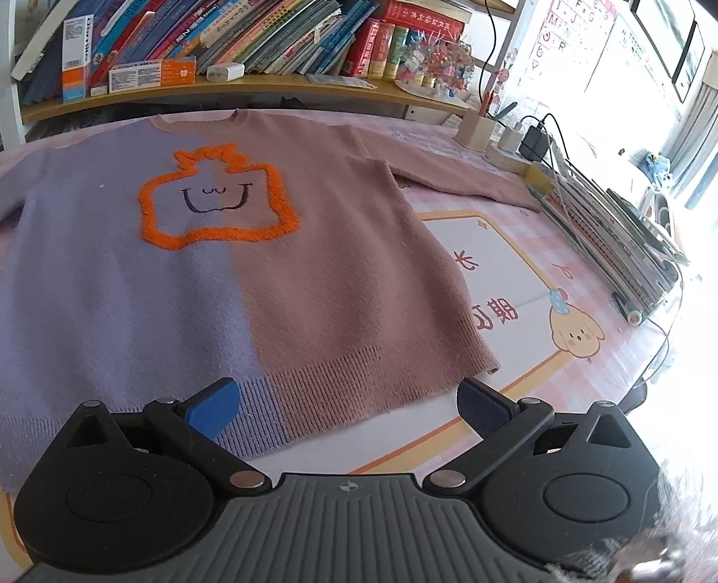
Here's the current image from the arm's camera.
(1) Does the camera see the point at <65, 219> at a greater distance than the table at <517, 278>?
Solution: No.
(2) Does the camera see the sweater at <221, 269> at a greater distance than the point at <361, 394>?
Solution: Yes.
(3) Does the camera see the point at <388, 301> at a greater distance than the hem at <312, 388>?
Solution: Yes.
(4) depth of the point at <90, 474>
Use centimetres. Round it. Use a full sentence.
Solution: The point at <90, 474> sits 4 centimetres from the camera.
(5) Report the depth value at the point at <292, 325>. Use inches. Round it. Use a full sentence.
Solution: The point at <292, 325> appears at a camera distance of 8 inches.
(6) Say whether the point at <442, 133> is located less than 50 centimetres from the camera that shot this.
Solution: No.
